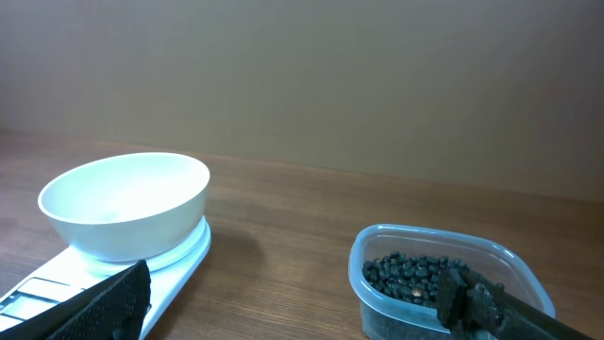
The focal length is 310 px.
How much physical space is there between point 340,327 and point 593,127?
53.6cm

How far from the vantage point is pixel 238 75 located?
1.975 feet

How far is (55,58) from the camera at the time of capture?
26.81 inches

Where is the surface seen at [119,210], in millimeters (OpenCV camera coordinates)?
(-229, 52, 389)

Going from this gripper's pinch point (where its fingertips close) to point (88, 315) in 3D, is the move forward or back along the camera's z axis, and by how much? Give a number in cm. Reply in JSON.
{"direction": "back", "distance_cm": 2.7}

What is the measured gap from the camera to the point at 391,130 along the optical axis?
578 mm

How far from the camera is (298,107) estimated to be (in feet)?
1.973

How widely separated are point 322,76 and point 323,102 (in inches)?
1.86

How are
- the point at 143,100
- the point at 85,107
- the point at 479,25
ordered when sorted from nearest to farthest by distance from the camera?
the point at 479,25 < the point at 143,100 < the point at 85,107

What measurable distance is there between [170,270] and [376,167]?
0.427 metres

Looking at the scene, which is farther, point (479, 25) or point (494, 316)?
point (479, 25)

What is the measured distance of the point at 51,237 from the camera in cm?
40.4

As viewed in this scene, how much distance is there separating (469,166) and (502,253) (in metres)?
0.315

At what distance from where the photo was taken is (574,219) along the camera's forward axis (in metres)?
0.491

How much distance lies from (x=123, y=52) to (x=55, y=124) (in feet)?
0.988

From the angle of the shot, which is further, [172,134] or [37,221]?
[172,134]

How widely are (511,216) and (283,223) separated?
1.220ft

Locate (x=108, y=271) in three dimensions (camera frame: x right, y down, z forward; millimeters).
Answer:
(-194, 104, 309)

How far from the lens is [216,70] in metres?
0.608

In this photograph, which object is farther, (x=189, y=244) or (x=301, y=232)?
(x=301, y=232)

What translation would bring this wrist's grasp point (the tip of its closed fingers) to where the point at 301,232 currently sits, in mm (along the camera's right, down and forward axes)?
(4, 55, 342)

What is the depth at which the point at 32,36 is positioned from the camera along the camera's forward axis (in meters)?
0.671

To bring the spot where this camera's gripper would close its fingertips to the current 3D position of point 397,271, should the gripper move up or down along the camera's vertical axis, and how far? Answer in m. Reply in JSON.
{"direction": "down", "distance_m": 0.064}

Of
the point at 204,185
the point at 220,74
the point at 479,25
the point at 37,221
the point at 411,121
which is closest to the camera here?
the point at 204,185

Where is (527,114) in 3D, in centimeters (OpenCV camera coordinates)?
(38.8, -9.3, 51.4)

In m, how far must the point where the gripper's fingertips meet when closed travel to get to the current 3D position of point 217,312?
0.255

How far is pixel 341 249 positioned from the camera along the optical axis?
1.330ft
